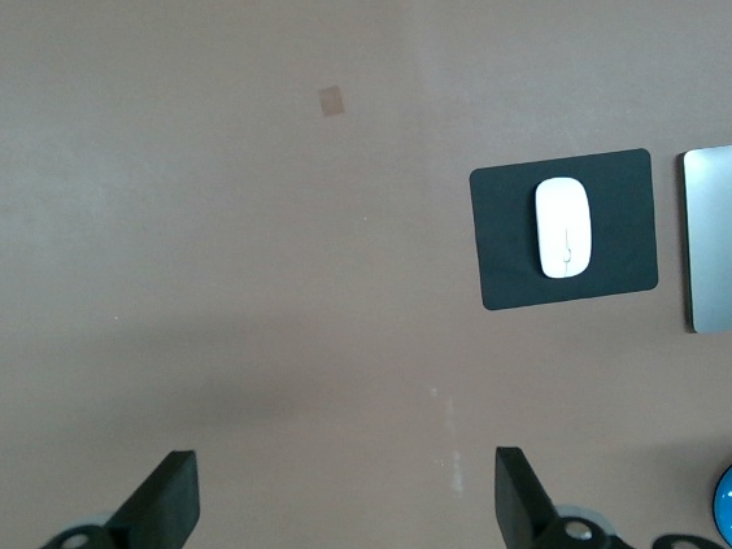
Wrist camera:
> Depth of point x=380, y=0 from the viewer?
About 53.3 centimetres.
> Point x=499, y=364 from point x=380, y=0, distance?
That's roughly 42.8 centimetres.
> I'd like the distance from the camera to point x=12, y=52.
Close to 54.3 centimetres.
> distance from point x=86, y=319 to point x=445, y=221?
Estimated: 42.7 centimetres.
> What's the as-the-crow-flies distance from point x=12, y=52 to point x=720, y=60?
Estimated: 77.5 centimetres.
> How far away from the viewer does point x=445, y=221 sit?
Maybe 56.7 centimetres.
